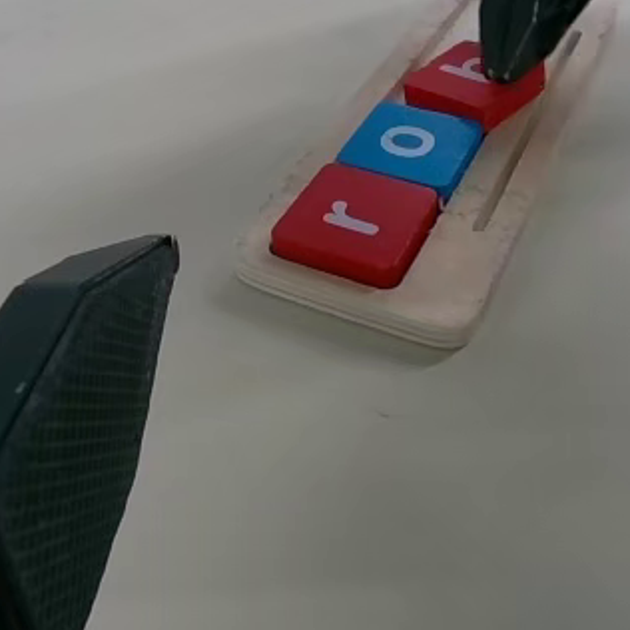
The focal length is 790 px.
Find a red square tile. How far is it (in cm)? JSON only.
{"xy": [355, 226], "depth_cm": 19.2}
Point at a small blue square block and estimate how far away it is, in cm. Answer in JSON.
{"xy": [421, 146], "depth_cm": 21.5}
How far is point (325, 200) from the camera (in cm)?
20.0
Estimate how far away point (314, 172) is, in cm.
21.8
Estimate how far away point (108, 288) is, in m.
0.078
